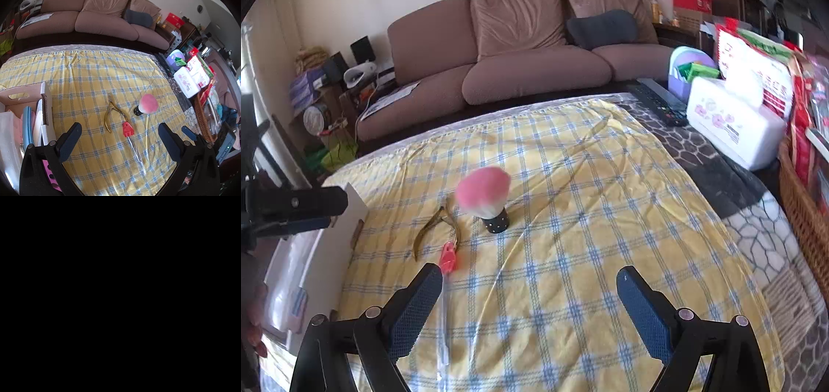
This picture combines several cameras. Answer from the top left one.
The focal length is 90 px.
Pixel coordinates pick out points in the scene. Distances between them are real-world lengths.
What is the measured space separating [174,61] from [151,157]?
561 millimetres

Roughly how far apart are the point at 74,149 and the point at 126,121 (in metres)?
0.14

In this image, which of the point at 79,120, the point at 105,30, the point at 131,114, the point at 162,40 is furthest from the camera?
the point at 162,40

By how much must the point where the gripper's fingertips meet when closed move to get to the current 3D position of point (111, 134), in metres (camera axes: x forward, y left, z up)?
(0.064, 0.019, -0.049)

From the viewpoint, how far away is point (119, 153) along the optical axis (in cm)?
17.7

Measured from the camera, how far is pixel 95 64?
279 millimetres

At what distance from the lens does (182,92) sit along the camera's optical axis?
427 millimetres

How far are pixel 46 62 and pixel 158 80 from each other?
436 mm

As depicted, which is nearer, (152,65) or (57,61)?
(57,61)

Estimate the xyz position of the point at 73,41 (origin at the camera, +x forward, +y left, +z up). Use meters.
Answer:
(0.634, 0.403, 0.487)

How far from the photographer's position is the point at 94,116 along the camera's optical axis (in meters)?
0.20

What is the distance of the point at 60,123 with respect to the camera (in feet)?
0.52

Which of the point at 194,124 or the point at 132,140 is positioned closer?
the point at 132,140

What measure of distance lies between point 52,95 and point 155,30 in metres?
1.70

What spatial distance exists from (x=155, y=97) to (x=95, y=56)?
0.26 metres

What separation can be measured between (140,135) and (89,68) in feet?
0.78

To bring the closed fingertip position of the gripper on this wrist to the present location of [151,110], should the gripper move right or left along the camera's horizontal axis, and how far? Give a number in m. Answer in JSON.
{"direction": "right", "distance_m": 0.073}

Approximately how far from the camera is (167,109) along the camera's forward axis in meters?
0.31

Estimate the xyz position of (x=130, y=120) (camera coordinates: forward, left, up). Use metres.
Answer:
(0.231, -0.028, -0.060)

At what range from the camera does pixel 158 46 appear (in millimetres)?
1019

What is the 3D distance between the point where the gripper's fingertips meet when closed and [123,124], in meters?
0.09

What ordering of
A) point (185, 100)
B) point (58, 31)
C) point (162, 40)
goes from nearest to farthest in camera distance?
point (185, 100), point (58, 31), point (162, 40)

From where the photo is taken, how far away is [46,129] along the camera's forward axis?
0.10 m

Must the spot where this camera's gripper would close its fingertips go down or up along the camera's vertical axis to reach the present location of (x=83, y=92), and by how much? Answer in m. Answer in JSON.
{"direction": "up", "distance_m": 0.047}

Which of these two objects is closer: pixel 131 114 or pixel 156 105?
pixel 156 105

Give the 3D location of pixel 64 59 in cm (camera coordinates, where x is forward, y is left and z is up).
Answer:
(23.4, 17.3, 11.7)

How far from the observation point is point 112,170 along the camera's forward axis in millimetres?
151
